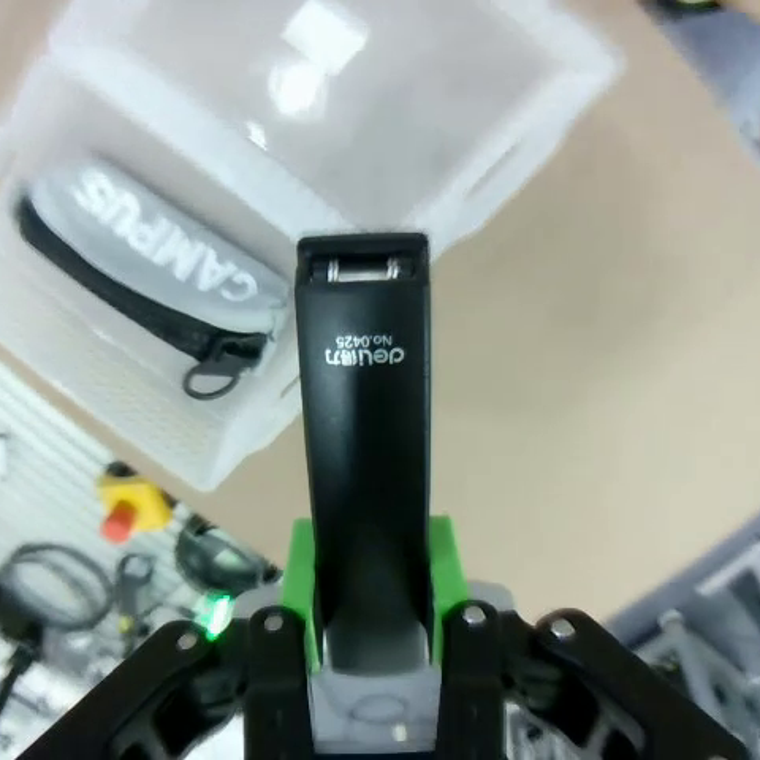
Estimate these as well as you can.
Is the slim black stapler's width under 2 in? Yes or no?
yes
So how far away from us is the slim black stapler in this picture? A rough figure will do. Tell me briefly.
Roughly 5 in from the viewpoint.
